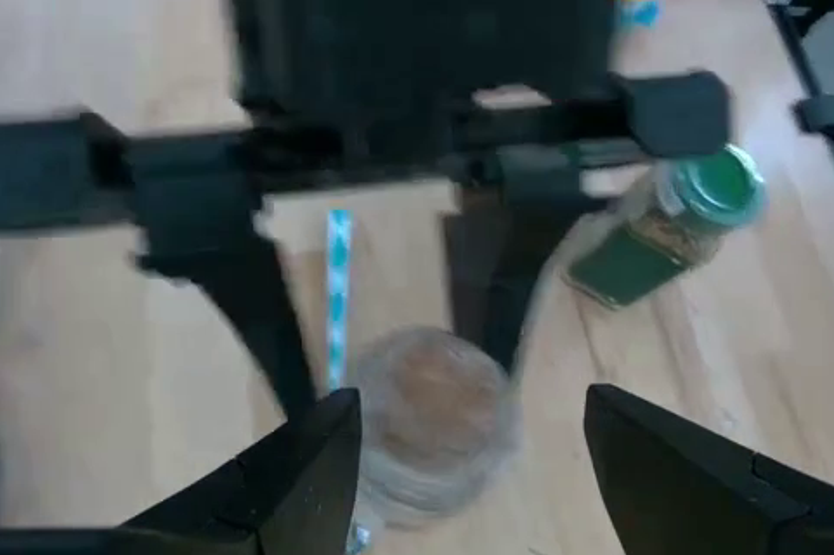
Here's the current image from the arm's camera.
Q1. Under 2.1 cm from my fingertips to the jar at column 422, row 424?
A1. yes

